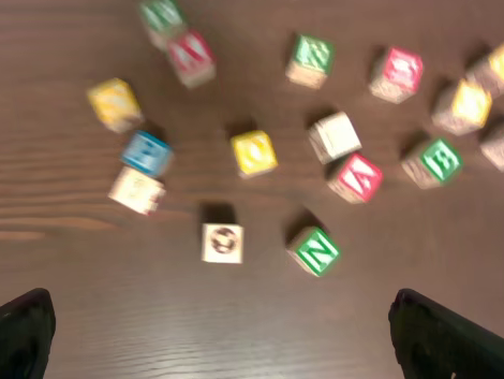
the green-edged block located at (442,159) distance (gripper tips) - 11.3 inches
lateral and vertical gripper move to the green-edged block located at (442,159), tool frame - right: 7.6 inches, then down: 1.5 inches
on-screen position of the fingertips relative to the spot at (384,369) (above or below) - above
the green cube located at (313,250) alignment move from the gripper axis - right: 3.1 inches, then down: 4.0 inches
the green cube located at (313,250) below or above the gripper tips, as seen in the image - above
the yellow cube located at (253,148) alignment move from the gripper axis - right: 1.1 inches, then down: 1.2 inches
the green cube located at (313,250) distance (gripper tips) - 8.2 inches
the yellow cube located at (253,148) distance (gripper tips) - 8.4 inches
